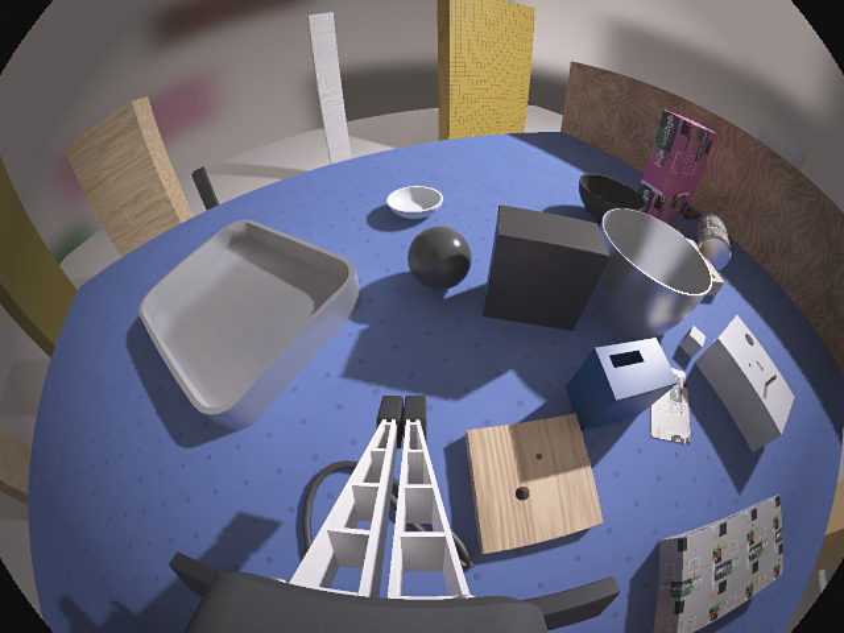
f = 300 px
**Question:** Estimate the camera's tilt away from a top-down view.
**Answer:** 40°

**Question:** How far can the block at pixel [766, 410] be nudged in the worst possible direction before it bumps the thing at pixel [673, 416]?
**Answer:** 3.0 centimetres

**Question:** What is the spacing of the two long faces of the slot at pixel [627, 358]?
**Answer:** 1.1 centimetres

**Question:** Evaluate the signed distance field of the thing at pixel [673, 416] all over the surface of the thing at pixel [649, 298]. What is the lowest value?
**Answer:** 2.8 centimetres

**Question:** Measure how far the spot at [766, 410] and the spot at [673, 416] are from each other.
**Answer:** 12.5 centimetres

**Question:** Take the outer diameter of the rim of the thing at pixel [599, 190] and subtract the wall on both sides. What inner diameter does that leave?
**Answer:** 11.3 centimetres

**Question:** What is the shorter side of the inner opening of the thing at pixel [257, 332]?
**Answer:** 19.9 centimetres

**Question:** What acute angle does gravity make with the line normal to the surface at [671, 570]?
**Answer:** 90°

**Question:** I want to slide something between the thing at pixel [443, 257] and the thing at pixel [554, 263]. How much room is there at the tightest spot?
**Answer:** 1.9 centimetres

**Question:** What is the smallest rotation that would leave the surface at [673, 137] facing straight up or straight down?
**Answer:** 90°

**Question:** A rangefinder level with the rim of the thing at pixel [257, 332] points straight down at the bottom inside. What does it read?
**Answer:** 3.1 centimetres

